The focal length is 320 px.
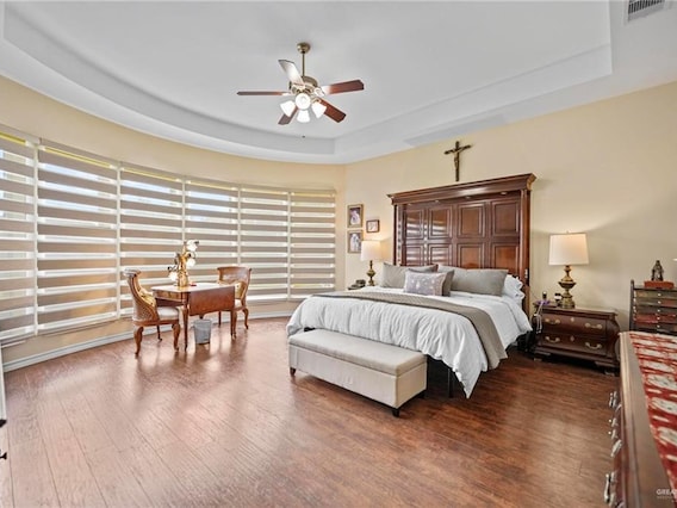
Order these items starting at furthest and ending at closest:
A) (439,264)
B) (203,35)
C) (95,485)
1. (439,264)
2. (203,35)
3. (95,485)

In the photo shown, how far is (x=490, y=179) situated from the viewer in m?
4.34

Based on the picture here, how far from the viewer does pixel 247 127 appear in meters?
5.12

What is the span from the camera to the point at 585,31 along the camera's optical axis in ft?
9.40

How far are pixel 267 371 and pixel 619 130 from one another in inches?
182

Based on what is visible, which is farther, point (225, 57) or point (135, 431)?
point (225, 57)

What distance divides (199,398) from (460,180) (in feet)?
14.0

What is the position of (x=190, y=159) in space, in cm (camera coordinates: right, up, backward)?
(-241, 154, -526)

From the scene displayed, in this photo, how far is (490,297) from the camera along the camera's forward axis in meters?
3.70

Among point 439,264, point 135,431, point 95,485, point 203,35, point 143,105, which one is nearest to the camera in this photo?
point 95,485

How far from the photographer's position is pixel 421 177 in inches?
206

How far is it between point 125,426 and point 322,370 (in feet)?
4.89

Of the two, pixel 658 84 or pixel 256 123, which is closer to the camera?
pixel 658 84

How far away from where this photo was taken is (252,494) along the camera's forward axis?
65.6 inches

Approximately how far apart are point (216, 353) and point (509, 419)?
124 inches

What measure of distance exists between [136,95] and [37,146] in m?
1.18

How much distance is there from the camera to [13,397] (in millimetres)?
2705

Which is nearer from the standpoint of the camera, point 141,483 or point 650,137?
point 141,483

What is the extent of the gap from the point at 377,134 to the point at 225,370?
4.00 metres

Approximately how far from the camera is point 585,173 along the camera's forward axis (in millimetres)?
3724

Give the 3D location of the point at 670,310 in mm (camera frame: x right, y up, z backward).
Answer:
(3037, -517, -2892)

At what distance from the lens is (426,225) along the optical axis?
16.5ft

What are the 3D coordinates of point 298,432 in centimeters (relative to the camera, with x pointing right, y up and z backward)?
(-27, -123, -222)
